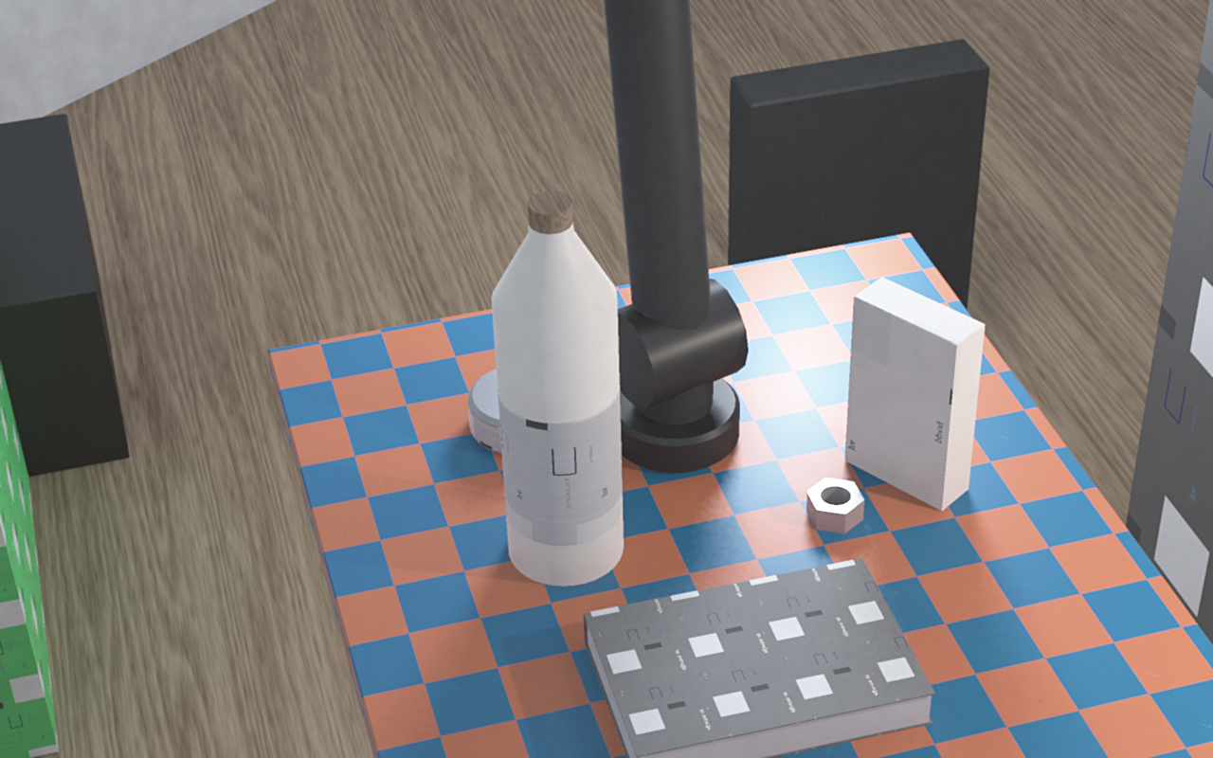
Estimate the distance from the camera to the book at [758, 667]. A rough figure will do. Looks like 1.5 m.
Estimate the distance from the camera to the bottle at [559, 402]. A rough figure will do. Looks like 1.5 m.
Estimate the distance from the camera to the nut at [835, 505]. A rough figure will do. Looks like 1.7 m.
